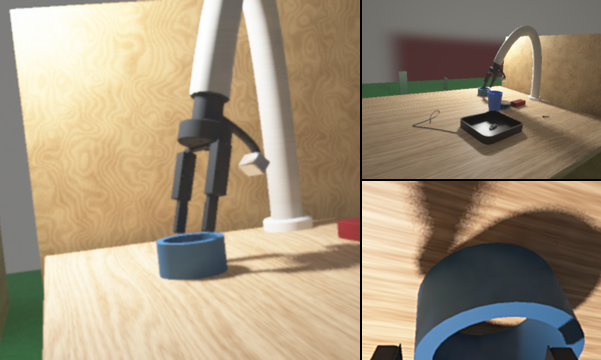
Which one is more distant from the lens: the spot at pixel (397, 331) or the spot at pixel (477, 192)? spot at pixel (397, 331)
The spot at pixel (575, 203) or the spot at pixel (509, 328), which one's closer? spot at pixel (575, 203)
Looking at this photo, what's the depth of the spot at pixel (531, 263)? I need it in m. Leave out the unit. 0.145
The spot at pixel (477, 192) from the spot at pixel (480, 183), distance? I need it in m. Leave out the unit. 0.004
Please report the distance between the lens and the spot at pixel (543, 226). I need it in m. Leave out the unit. 0.150
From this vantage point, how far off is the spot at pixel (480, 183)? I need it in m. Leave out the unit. 0.130
